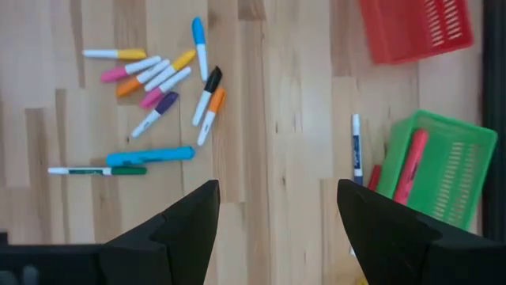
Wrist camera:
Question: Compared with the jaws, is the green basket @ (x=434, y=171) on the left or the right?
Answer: right

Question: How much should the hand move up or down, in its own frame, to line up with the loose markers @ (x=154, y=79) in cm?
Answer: 1.4 up

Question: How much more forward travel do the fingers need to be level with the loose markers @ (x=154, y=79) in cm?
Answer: 27.0

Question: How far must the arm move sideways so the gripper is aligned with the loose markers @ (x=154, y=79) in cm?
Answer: 14.9 to the left

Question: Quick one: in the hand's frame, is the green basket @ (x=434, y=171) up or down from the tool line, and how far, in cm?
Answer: 11.6 down

